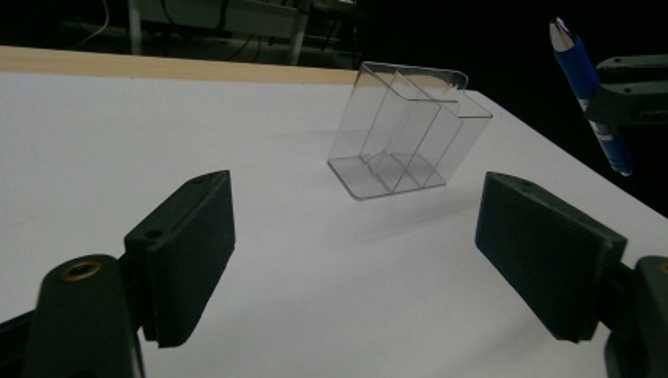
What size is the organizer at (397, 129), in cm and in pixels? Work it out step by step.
Physical size ≈ 12.8 cm
Edge pixels: (389, 194), (434, 68)
Size in the image = √((434 - 389)² + (194 - 68)²) = 134 px
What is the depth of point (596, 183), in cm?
49.7
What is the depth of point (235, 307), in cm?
19.9
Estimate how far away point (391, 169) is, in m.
0.295
